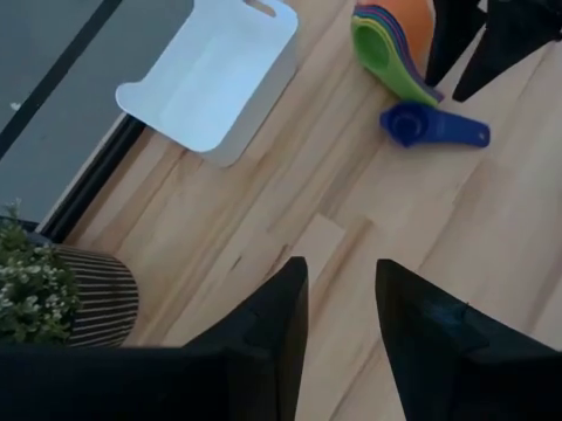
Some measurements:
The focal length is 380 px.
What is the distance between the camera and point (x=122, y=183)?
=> About 19.8 inches.
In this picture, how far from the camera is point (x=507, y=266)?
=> About 16.0 inches.
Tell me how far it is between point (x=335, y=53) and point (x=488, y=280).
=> About 13.4 inches.
